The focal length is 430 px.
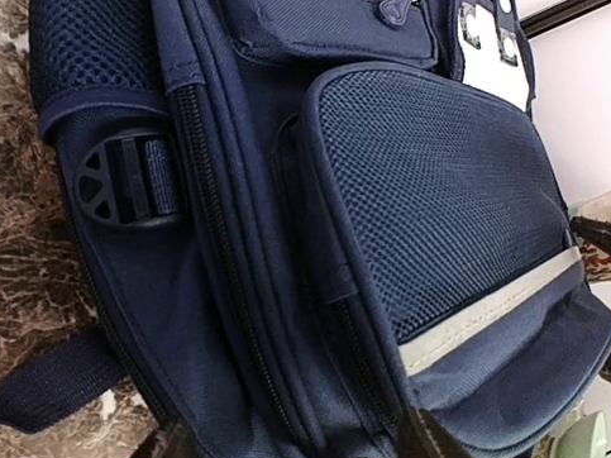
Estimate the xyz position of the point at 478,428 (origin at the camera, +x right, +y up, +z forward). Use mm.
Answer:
(59, -68, 130)

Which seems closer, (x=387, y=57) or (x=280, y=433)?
(x=280, y=433)

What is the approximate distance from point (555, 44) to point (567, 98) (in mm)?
105

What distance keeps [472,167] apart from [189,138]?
0.114 metres

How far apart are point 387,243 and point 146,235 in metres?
0.074

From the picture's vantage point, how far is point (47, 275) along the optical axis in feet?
0.468

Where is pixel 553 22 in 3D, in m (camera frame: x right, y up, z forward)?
(0.458, 0.368, 0.640)

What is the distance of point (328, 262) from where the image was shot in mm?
119

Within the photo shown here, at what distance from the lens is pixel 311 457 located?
12.2 cm

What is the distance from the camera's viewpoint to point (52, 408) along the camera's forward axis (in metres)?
0.127

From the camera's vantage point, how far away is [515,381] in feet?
0.490

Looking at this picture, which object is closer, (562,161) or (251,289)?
(251,289)

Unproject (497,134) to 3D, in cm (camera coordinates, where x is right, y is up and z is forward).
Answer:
(9.4, 4.5, 19.5)

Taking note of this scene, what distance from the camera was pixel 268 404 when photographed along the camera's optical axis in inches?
5.06

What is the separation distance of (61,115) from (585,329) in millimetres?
233

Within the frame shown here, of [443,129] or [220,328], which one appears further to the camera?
[443,129]

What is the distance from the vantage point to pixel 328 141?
12.5 centimetres

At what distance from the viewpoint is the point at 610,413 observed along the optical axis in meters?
0.612

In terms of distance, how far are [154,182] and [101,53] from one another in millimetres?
45

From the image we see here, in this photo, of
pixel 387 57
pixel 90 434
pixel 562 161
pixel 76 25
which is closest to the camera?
pixel 76 25

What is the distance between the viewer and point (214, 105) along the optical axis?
0.126 metres

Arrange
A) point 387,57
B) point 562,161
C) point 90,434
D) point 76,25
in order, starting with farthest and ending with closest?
point 562,161 → point 387,57 → point 90,434 → point 76,25

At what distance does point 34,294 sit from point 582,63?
838mm
